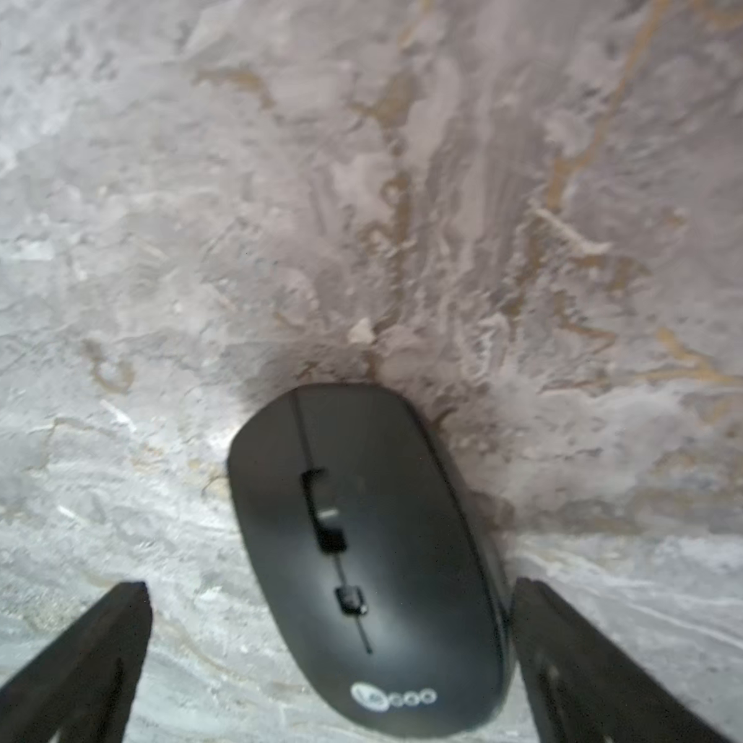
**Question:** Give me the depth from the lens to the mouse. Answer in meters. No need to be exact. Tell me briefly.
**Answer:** About 0.09 metres from the camera.

